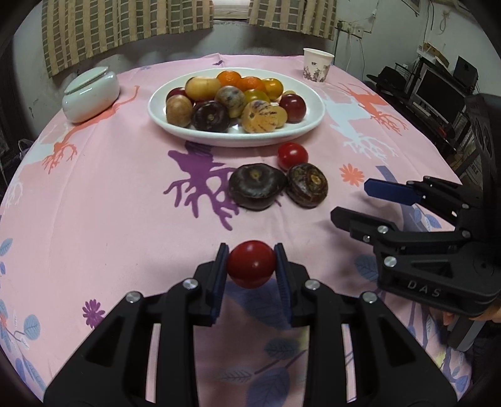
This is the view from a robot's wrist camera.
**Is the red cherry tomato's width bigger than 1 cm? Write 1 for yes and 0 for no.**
1

